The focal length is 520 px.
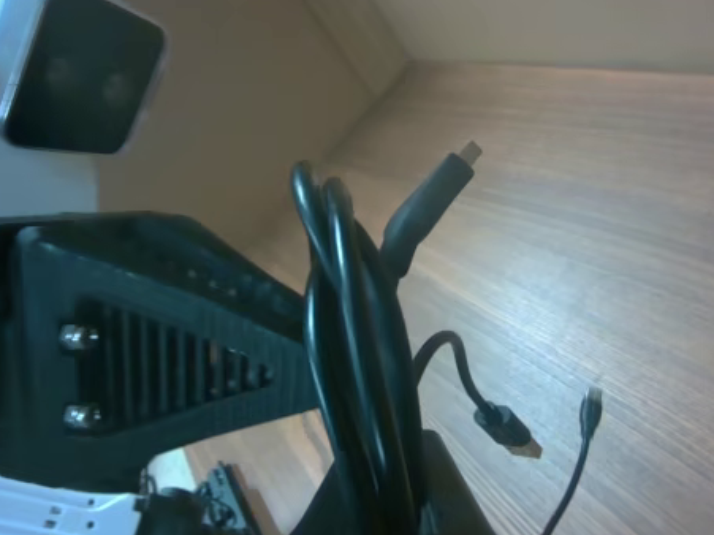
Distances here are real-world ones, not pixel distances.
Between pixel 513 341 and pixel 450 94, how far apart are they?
0.525 m

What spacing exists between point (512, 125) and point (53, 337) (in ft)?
2.353

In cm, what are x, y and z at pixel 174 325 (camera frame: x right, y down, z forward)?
(-4.2, 1.3, 12.2)

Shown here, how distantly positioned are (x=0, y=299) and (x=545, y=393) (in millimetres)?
451

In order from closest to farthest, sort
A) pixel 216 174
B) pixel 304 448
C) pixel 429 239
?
pixel 304 448 → pixel 429 239 → pixel 216 174

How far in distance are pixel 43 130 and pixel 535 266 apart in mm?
511

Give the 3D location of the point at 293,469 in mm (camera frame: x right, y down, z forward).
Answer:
(-74, 242, 623)

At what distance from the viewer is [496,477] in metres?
0.458

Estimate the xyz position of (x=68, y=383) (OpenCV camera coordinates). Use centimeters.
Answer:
(-6.7, 2.7, 12.4)

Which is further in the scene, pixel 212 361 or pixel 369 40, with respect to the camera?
pixel 369 40

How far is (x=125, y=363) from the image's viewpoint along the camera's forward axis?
0.124m

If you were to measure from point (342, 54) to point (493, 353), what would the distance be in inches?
27.25

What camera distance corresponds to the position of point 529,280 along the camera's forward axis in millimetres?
558

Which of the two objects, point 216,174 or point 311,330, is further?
point 216,174

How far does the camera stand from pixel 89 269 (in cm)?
11.9

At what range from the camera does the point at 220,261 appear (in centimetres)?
15.0

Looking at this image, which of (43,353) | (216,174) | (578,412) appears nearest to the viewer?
(43,353)

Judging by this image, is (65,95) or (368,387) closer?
(368,387)

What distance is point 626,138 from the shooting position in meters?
0.585

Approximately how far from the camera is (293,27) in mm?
926

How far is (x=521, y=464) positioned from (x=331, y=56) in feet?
2.641

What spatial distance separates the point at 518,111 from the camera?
2.440 ft

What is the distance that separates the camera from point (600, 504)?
392 millimetres
